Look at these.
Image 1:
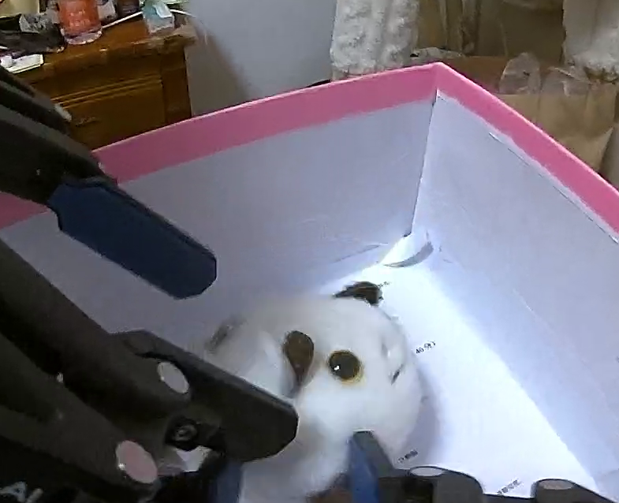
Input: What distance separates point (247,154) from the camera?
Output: 206 millimetres
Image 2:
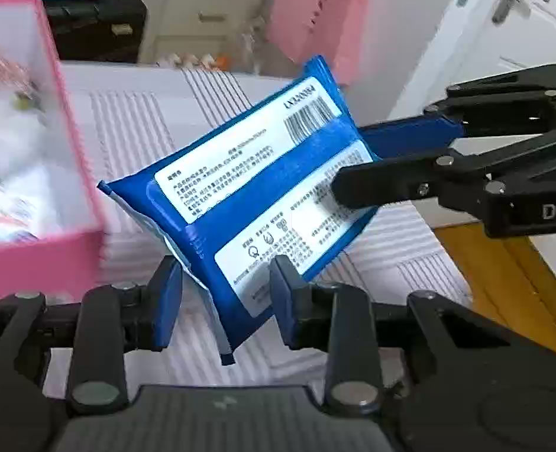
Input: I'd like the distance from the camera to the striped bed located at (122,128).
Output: 406 millimetres
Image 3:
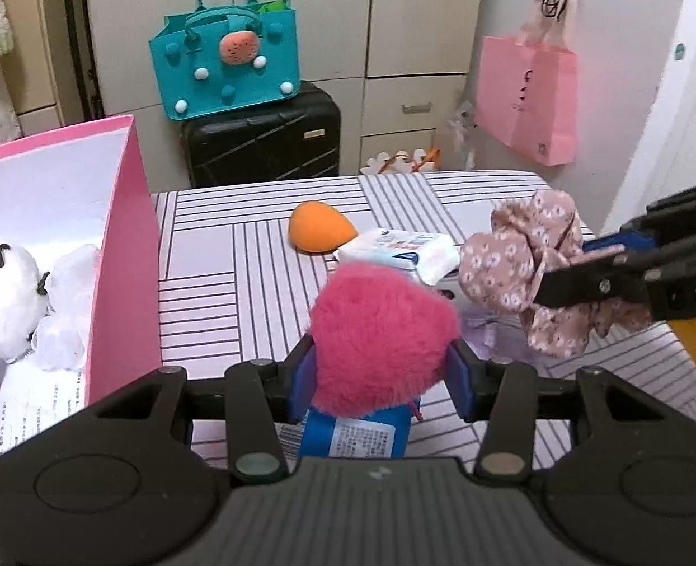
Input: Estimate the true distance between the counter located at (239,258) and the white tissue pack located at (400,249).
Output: 127 millimetres
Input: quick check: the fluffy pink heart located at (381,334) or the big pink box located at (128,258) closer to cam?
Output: the fluffy pink heart
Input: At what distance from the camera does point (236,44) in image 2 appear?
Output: 1318 millimetres
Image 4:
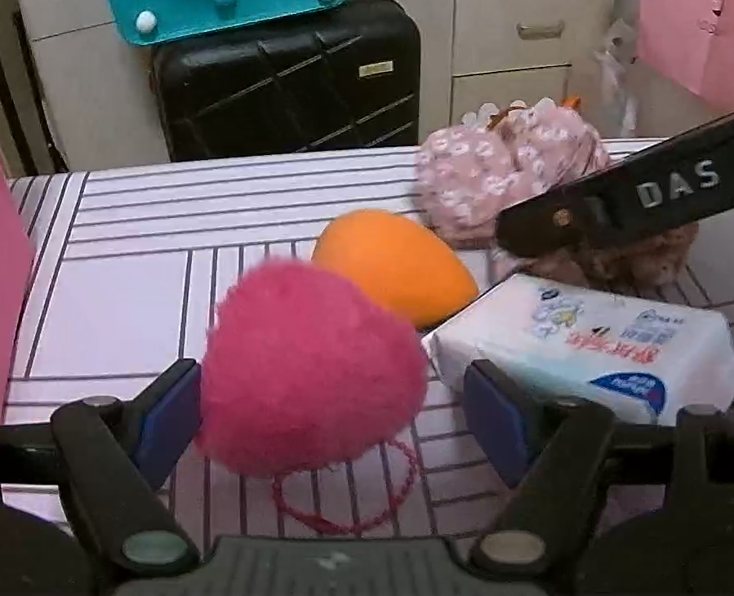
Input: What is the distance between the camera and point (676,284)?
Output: 213 millimetres
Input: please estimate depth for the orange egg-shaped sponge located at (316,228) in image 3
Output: 304 millimetres
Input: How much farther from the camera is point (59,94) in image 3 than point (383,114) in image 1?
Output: 608 millimetres
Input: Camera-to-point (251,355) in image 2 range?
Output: 305 millimetres
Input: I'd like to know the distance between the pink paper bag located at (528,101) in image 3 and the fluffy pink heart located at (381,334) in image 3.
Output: 881 millimetres
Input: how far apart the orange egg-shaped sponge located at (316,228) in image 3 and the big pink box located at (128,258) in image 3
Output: 140 millimetres
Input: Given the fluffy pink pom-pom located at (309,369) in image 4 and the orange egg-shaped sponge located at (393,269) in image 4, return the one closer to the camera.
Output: the fluffy pink pom-pom
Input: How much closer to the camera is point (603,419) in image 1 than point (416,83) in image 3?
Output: 896 millimetres
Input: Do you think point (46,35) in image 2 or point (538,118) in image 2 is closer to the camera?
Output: point (538,118) in image 2
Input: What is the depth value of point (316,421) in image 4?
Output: 143 millimetres
